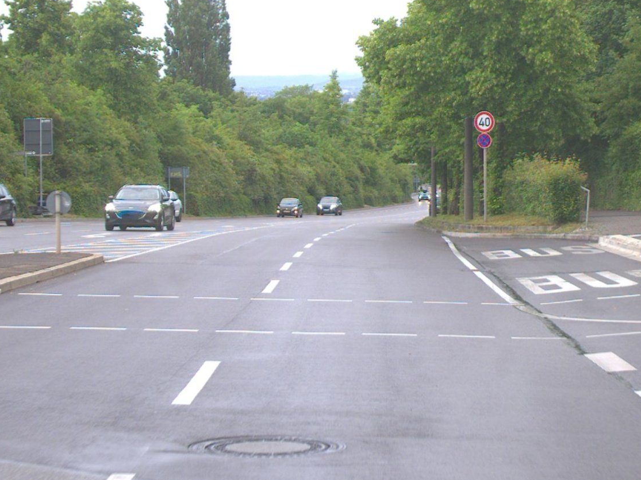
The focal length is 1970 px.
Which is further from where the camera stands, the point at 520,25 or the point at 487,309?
the point at 520,25

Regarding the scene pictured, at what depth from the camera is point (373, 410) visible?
12.8 m

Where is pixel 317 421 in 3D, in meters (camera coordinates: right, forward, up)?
(-0.02, 12.31, -1.12)

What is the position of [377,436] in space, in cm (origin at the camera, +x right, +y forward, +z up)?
(33, 1143, -113)

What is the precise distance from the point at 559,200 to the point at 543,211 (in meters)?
4.64

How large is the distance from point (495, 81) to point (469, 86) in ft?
4.43

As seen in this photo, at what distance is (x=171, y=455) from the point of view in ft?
34.4

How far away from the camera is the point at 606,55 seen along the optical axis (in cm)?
5636

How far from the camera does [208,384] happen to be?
14.1m

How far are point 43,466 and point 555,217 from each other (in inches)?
1601

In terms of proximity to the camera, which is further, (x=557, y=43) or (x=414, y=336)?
(x=557, y=43)

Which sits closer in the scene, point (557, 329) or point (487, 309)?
point (557, 329)

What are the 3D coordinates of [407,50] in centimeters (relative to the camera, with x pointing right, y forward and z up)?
(255, 5745, 551)

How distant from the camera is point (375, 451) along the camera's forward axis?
35.7 feet

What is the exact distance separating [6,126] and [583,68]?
3069 cm

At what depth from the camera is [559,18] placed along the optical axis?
5615 cm

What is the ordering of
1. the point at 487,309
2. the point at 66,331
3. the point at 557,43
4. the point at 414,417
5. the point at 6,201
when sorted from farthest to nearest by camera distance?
the point at 6,201, the point at 557,43, the point at 487,309, the point at 66,331, the point at 414,417

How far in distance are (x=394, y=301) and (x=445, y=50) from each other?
112ft

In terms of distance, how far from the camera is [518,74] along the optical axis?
187ft

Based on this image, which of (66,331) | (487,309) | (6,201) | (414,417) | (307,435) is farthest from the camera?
(6,201)

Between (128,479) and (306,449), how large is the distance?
1.51 metres

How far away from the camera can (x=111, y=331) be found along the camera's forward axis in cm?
1870

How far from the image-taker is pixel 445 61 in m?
57.3
